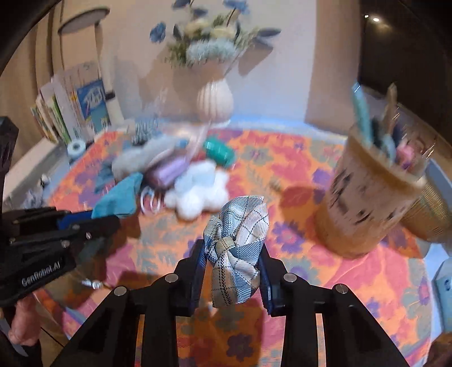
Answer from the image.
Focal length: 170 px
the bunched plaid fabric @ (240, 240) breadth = 0.034 m
